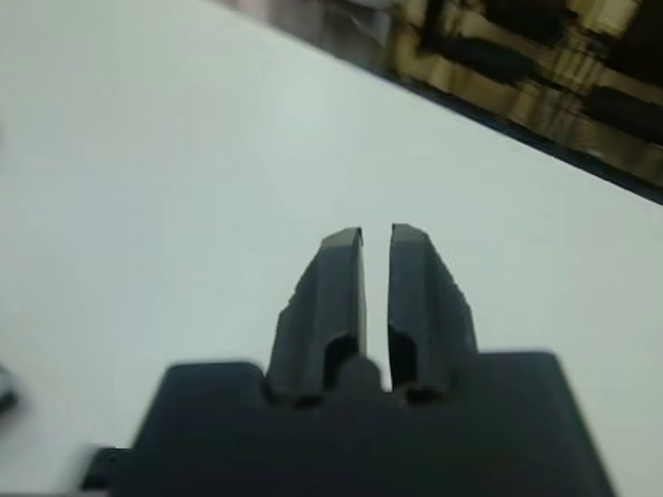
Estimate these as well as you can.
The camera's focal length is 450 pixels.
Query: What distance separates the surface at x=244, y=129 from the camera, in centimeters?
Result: approx. 45.3 cm
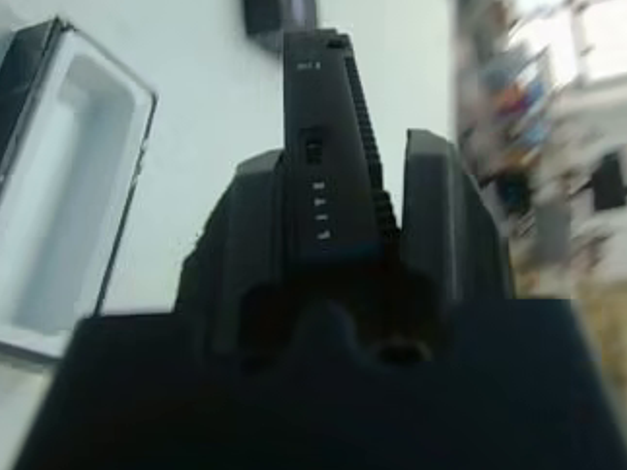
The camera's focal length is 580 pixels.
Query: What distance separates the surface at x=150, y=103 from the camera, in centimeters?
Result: approx. 22.3 cm
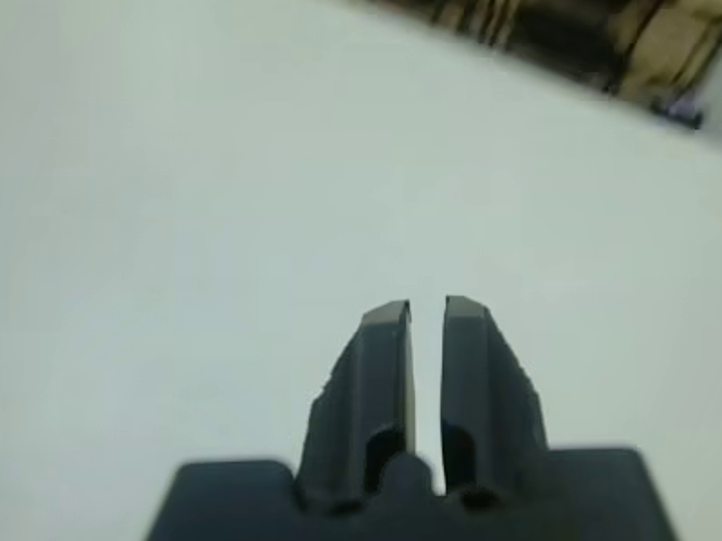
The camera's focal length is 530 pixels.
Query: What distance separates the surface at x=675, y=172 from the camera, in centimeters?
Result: approx. 48.1 cm
